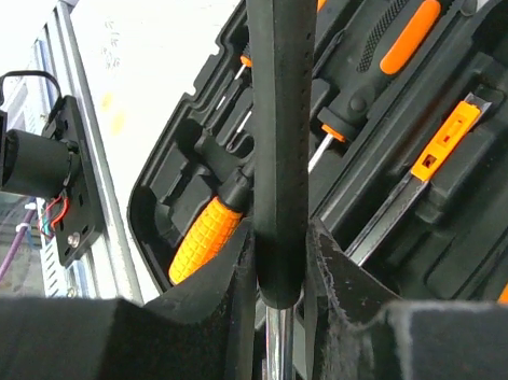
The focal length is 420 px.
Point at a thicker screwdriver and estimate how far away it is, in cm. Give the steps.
Location: (416, 8)
Edges: (361, 54), (394, 77)
Size in pixels = sqrt((394 - 361)^2 + (77 - 54)^2) = 40 px
Actual size ≈ 2.0 cm
Distance from the camera = focal length * actual size / size in pixels = 420 * 2.0 / 40 = 21.0 cm
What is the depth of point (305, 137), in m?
0.11
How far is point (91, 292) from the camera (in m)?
0.38
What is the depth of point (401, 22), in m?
0.21
